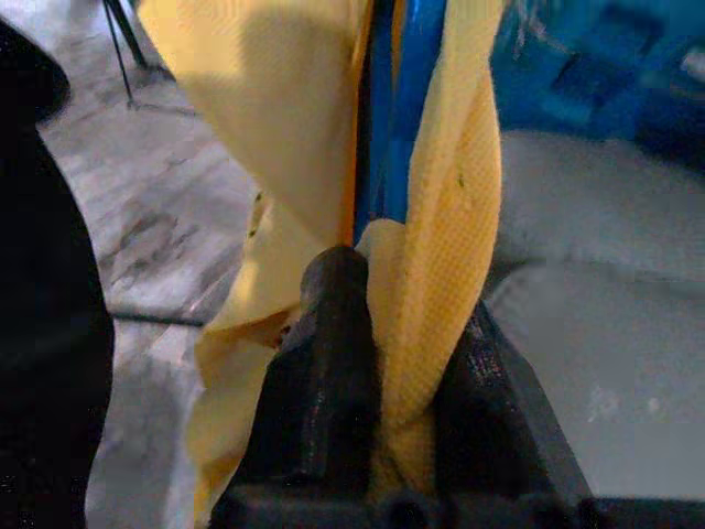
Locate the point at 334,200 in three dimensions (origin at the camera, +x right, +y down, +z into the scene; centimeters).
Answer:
(-0.5, -1.6, 11.9)

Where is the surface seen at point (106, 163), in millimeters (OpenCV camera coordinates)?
(-562, -220, 1014)

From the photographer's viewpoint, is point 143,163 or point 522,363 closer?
point 522,363

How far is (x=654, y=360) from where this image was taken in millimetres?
270

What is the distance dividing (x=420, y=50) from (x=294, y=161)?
0.190ft

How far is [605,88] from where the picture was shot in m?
0.46

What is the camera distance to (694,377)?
26.6 cm

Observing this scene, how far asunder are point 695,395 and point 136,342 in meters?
0.83

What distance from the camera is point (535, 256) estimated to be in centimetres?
32.7

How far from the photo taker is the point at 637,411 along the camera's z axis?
0.811 ft

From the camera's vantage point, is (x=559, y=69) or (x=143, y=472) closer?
(x=559, y=69)

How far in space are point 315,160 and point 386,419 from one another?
7.4cm

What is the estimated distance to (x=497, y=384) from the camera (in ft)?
0.18

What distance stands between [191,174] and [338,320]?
3.482 ft

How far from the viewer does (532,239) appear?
339 mm

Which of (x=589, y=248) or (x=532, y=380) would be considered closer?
(x=532, y=380)

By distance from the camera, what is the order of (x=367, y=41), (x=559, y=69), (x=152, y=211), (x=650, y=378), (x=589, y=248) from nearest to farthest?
(x=367, y=41), (x=650, y=378), (x=589, y=248), (x=559, y=69), (x=152, y=211)

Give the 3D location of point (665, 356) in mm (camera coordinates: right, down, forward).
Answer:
(193, 60, 272)

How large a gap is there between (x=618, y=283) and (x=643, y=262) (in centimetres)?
3.6

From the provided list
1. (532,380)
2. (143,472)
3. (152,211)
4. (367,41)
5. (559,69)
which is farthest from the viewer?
(152,211)

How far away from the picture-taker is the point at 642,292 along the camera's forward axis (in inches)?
11.96

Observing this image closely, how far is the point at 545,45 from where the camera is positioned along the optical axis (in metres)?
0.44

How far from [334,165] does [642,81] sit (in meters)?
0.48
